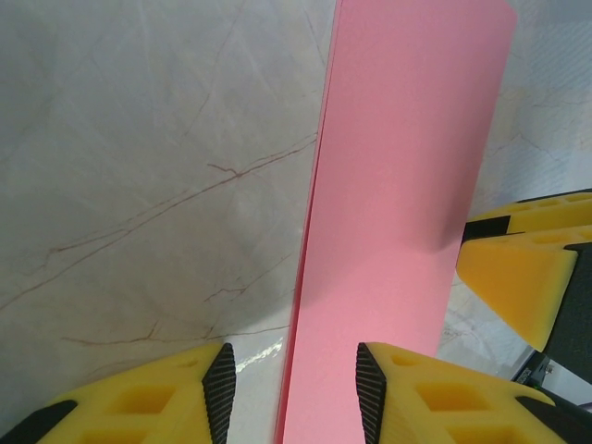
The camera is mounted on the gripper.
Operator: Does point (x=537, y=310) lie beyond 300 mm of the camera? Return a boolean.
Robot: false
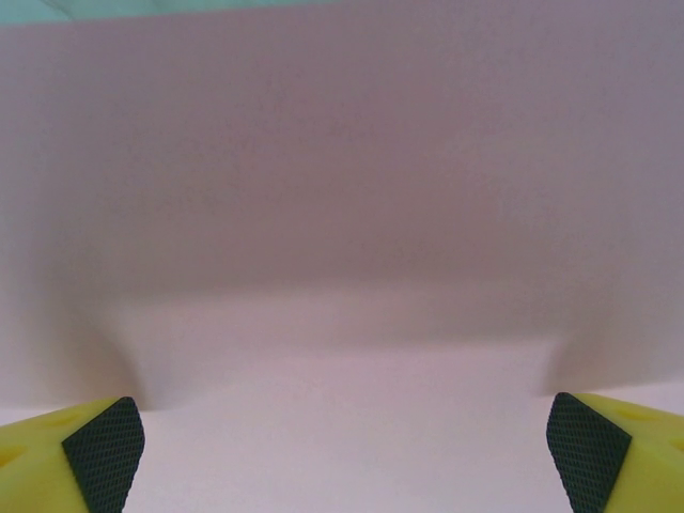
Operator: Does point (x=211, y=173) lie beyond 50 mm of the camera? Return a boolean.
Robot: true
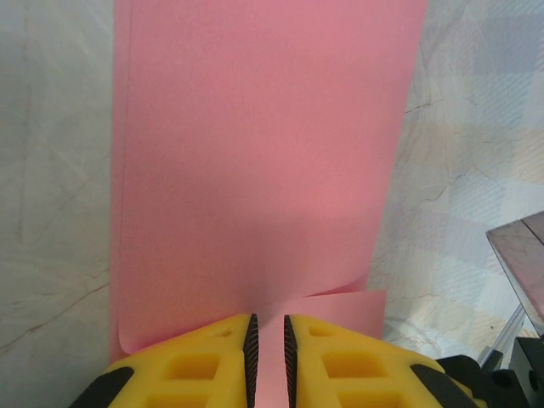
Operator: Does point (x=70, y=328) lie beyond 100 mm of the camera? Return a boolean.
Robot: false
